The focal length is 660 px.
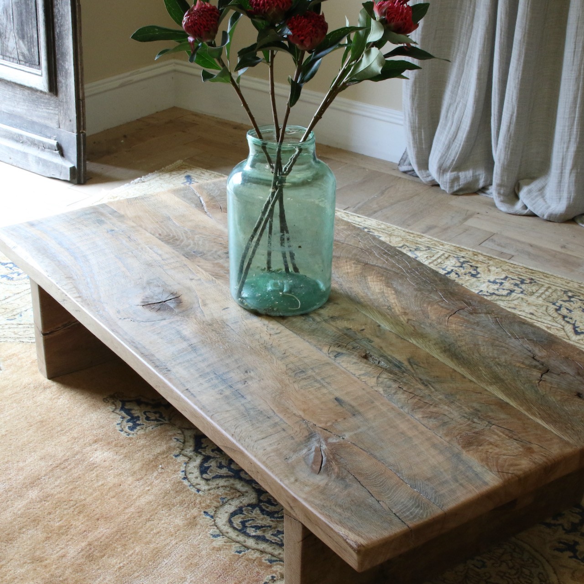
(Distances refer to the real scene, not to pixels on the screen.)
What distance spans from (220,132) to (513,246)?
4.90 ft

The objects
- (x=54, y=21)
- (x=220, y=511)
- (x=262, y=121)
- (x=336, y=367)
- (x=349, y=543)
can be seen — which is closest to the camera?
(x=349, y=543)

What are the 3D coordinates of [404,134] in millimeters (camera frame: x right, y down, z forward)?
(458, -642, 2711)

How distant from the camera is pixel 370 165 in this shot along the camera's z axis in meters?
2.75

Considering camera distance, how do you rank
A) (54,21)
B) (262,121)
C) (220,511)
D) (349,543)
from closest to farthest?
1. (349,543)
2. (220,511)
3. (54,21)
4. (262,121)

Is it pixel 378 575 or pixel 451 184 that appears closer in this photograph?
pixel 378 575

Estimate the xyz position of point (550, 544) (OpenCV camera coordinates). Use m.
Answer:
(0.42, 0.41, 1.08)

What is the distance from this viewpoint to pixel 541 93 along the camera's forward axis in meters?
2.24

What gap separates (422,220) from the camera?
230cm

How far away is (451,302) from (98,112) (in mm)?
2305

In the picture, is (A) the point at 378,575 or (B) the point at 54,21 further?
(B) the point at 54,21

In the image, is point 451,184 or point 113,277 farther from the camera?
point 451,184

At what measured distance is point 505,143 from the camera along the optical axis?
2.28 m

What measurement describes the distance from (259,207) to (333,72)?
1.92 metres

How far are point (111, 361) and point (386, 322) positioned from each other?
71cm

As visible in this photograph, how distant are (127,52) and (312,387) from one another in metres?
2.54

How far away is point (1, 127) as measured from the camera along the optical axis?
2.64 meters

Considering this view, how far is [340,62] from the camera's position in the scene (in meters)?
2.74

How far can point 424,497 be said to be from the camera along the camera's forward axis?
734 millimetres

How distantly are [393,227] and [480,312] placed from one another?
1151 millimetres

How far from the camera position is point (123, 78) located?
301cm

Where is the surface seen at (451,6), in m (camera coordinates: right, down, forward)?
(0.56, -1.00, 2.31)

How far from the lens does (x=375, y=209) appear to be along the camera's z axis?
7.74ft
